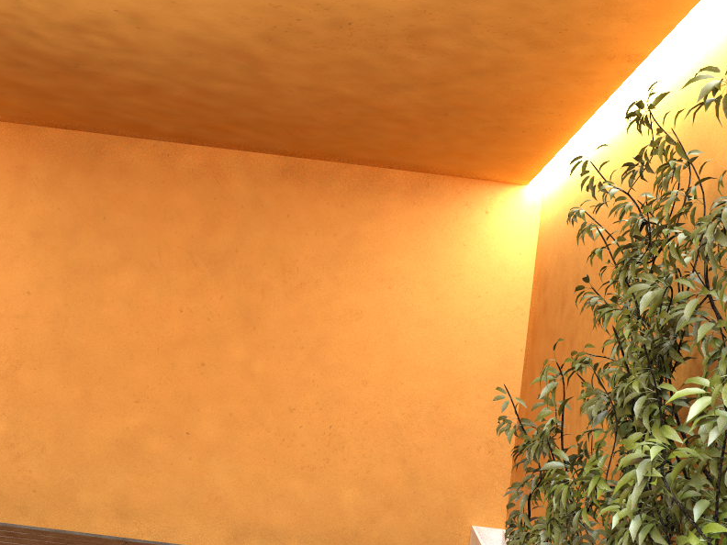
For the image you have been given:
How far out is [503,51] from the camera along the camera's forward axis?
3.59m

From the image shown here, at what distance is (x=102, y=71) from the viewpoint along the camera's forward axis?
467 cm

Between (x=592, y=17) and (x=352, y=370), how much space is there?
11.7ft

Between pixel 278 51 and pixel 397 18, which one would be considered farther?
pixel 278 51

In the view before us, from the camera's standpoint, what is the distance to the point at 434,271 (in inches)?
243

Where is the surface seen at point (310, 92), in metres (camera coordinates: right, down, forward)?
(-0.29, -1.00, 4.56)

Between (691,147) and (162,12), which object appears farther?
(162,12)

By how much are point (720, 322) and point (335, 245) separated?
4.35 meters

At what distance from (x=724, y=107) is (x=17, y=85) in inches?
179

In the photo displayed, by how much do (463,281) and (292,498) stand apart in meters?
2.08

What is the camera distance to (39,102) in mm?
5582

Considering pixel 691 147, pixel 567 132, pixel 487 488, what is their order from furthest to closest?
pixel 487 488, pixel 567 132, pixel 691 147

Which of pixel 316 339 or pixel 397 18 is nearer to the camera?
pixel 397 18

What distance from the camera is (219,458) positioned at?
6.09 m

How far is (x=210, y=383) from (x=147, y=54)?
106 inches

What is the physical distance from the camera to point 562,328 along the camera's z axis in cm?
495

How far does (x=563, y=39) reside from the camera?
11.1 feet

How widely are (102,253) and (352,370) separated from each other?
2.09 m

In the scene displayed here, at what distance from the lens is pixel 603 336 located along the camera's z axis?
4.00 meters

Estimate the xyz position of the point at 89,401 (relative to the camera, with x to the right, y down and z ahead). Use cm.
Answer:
(-206, 97, 614)

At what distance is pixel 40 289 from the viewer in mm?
6221

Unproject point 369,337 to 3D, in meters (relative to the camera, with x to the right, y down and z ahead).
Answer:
(0.05, 0.49, 6.14)

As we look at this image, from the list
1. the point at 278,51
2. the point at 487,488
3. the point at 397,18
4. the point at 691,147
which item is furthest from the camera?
the point at 487,488
